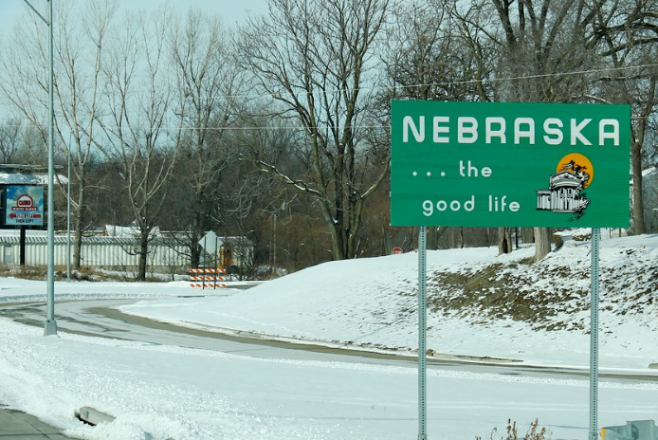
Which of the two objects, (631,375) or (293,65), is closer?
(631,375)

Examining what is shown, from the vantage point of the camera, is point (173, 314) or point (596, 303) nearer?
point (596, 303)

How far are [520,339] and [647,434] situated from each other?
2359cm

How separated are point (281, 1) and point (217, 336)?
2544 centimetres

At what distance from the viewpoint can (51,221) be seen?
80.4 ft

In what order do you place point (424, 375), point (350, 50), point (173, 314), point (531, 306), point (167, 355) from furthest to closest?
1. point (350, 50)
2. point (173, 314)
3. point (531, 306)
4. point (167, 355)
5. point (424, 375)

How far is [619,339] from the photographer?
27.9m

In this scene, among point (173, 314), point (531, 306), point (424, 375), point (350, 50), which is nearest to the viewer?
point (424, 375)

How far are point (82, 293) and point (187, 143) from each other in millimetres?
19641

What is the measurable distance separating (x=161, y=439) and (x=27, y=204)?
206 feet

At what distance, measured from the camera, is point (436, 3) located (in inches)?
1664

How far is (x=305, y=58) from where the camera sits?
2001 inches

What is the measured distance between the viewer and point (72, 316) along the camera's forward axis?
121 feet

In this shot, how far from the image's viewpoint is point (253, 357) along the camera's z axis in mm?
23578

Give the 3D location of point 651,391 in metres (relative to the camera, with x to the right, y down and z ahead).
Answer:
(5.96, 3.17, 17.77)

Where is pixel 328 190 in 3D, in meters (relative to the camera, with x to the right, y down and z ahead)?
(-0.04, -1.72, 54.51)

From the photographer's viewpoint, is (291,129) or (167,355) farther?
(291,129)

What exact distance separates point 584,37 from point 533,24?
7.88 ft

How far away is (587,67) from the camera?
3257cm

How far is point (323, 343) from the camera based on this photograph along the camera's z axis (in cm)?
3181

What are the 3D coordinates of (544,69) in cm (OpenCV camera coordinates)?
(764, -533, 3395)

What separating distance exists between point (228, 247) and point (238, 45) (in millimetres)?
24804

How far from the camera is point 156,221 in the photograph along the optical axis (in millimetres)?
77167
